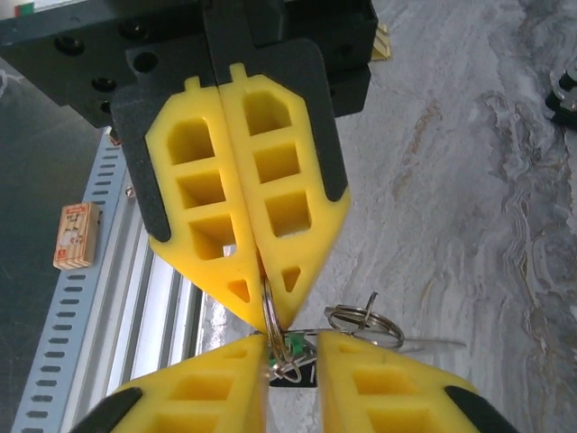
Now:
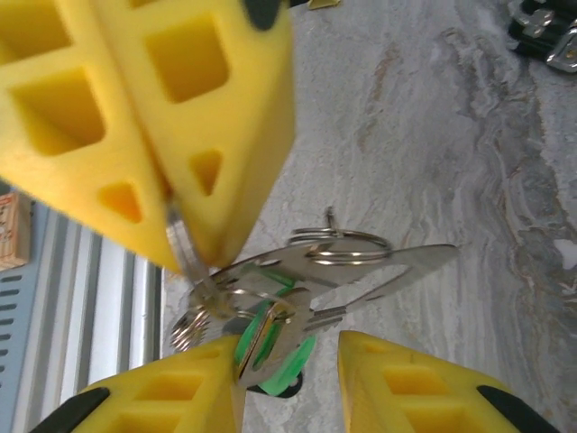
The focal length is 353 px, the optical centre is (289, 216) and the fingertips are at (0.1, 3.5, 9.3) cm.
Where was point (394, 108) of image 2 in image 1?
[429, 162]
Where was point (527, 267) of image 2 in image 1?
[541, 329]
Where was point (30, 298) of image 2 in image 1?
[90, 295]
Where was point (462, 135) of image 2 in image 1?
[492, 195]
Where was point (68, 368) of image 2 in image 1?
[116, 361]
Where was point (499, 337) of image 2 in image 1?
[506, 392]
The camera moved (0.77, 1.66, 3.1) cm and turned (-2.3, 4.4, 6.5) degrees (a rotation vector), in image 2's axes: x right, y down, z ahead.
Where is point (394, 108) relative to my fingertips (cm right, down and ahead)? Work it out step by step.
Same point in image 1: (429, 162)
Lens distortion: small
Corrected for the turn = (429, 162) rotated by (2.3, -4.4, -6.5) degrees = (392, 135)
Disparity in y = 135 - 108 = 27 px
Pixels from centre = 135 - 216 = -81 px
Depth = (focal length * move down - pixels from centre * move ahead) / disparity = (353 * 1.66 - (-81) * 3.1) / 27 = (585.98 - (-251.1)) / 27 = 837.08 / 27 = 31.0 cm
Right of the camera = (x - centre x) * depth / focal length = (394 - 289) * 31.0 / 353 = 9.2 cm
Down from the camera = (y - centre y) * depth / focal length = (108 - 216) * 31.0 / 353 = -9.5 cm
From the fingertips = (right, down, depth) - fingertips = (9.2, -9.5, 31.0) - (0.1, 3.5, 9.3) = (9.1, -13.0, 21.7) cm
Between the fingers? no
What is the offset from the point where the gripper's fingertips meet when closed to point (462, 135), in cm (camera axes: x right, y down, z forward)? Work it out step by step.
Same point in image 1: (492, 195)
Lens distortion: small
Corrected for the turn = (492, 195) rotated by (2.3, -4.4, -6.5) degrees = (454, 161)
Disparity in y = 161 - 135 = 26 px
Pixels from centre = 161 - 216 = -55 px
Depth = (focal length * move down - pixels from centre * move ahead) / disparity = (353 * 1.66 - (-55) * 3.1) / 26 = (585.98 - (-170.5)) / 26 = 756.48 / 26 = 29.1 cm
Right of the camera = (x - centre x) * depth / focal length = (462 - 289) * 29.1 / 353 = 14.3 cm
Down from the camera = (y - centre y) * depth / focal length = (135 - 216) * 29.1 / 353 = -6.7 cm
From the fingertips = (right, down, depth) - fingertips = (14.3, -6.7, 29.1) - (0.1, 3.5, 9.3) = (14.2, -10.2, 19.8) cm
Between the fingers? no
